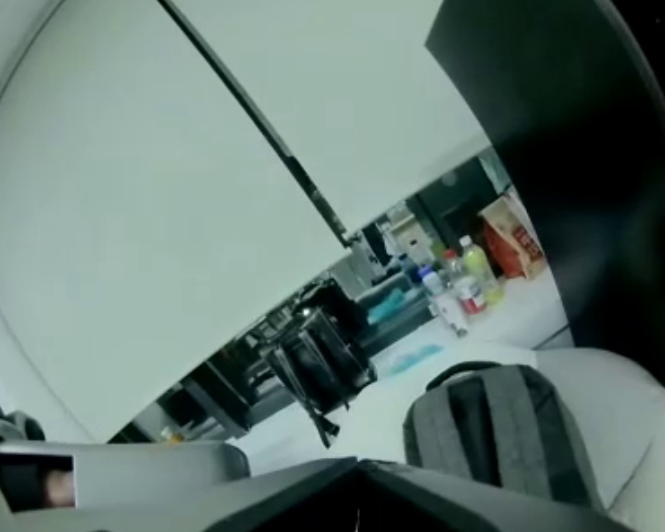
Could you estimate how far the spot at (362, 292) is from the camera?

145.0 cm

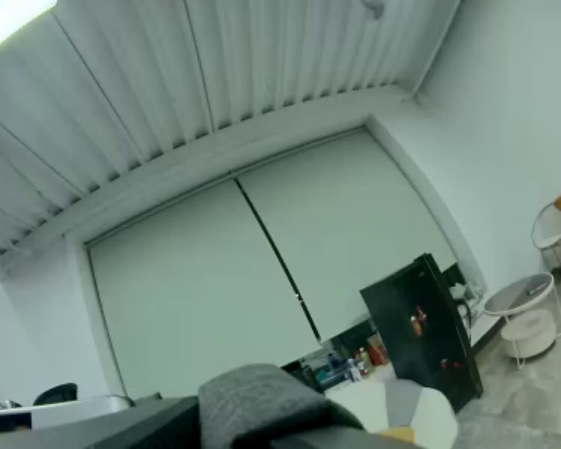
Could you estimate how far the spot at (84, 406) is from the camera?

7.6 cm

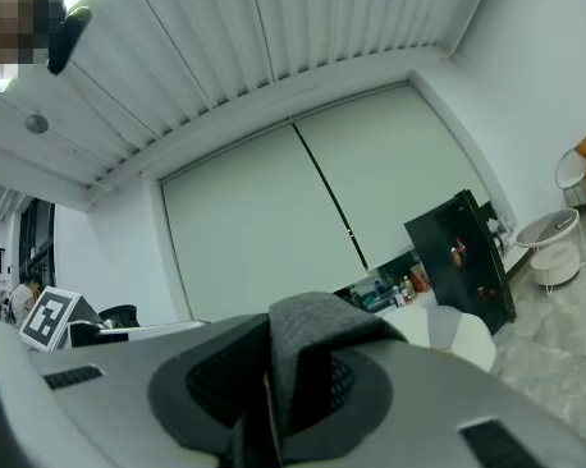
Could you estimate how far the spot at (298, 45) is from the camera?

138.2 cm

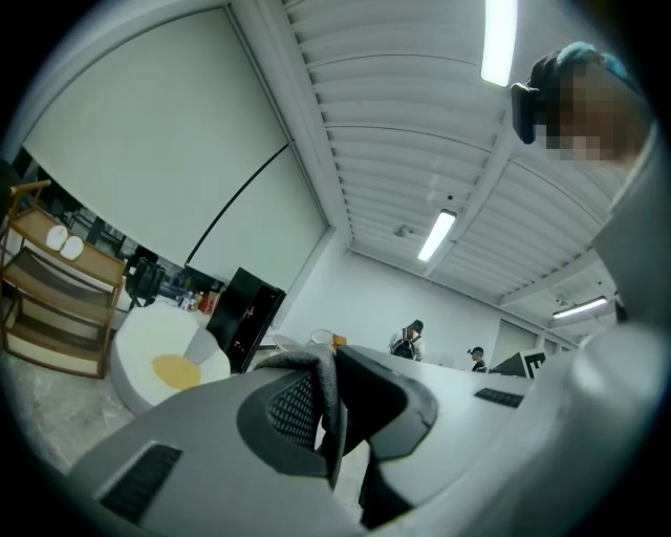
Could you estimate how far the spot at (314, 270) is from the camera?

286.8 cm

